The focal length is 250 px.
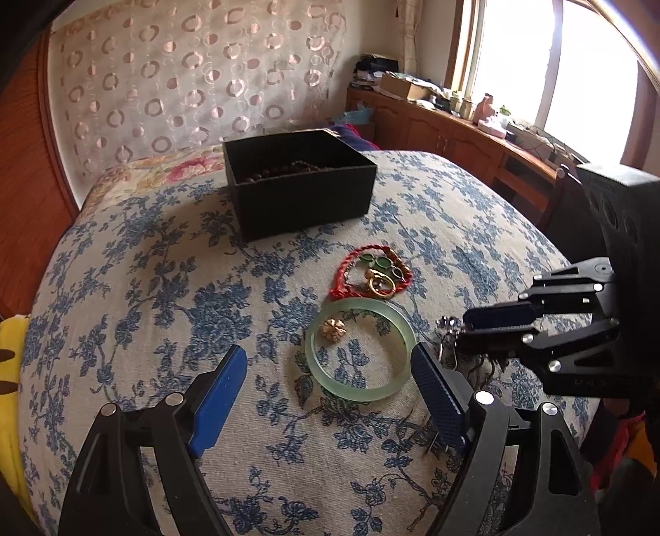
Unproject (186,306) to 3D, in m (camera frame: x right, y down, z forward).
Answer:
(-0.105, 0.019, 0.165)

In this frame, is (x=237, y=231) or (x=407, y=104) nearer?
(x=237, y=231)

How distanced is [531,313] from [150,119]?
2.204m

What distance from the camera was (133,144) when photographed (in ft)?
4.226

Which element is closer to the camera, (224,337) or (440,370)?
(440,370)

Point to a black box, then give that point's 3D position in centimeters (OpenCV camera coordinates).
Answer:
(305, 202), at (-2.0, -6.7, 21.1)

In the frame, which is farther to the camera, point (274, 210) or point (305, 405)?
point (274, 210)

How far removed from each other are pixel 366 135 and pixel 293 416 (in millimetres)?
1998

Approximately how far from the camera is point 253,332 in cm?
15.9

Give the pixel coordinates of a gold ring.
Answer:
[382,287]

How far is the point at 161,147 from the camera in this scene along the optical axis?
1446mm

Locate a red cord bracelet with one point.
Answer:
(373, 250)

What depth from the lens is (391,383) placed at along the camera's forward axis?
0.139 m

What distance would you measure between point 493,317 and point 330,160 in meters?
0.248

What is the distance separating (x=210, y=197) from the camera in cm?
26.4

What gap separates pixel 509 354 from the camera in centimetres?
11.9

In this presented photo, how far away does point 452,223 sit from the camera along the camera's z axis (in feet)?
0.871

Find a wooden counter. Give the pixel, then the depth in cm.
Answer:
(454, 132), 115.8 cm

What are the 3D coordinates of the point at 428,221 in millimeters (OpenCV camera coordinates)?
(110, -66, 263)

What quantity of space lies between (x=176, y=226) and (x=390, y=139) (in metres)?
1.822

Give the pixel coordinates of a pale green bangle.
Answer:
[359,392]

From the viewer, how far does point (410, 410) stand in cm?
13.1
